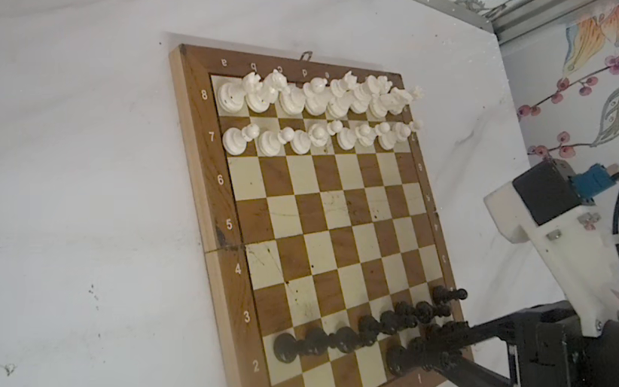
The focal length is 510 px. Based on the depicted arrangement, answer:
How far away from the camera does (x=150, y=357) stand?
259 mm

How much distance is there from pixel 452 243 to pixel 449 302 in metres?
0.073

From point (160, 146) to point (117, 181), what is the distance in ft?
0.117

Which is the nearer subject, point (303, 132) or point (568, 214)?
point (568, 214)

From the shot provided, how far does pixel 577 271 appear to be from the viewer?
31.6 cm

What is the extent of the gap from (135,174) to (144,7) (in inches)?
4.11

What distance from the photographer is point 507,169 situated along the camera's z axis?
2.051 feet

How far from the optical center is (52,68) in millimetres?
252

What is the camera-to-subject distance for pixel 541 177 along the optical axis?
0.322m

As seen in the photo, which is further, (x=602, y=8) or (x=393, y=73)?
(x=602, y=8)

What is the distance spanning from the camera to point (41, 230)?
230mm

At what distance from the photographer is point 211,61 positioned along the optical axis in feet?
1.036

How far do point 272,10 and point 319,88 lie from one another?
0.081 m

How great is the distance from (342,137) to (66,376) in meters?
0.241

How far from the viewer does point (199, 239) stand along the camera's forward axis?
29.7 centimetres

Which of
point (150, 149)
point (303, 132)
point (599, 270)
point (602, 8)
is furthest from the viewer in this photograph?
point (602, 8)

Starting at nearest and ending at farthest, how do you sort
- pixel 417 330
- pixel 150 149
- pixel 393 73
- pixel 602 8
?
pixel 150 149 → pixel 417 330 → pixel 393 73 → pixel 602 8

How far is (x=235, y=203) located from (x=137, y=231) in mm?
62

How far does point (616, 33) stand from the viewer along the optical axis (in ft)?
2.276

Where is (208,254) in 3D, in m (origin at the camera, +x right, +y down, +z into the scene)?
(-0.062, 0.033, 0.295)

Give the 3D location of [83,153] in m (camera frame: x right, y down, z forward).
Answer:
(-0.122, -0.020, 0.255)

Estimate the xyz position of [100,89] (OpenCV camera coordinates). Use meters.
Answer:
(-0.119, -0.055, 0.270)

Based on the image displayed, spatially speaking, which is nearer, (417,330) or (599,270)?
(599,270)
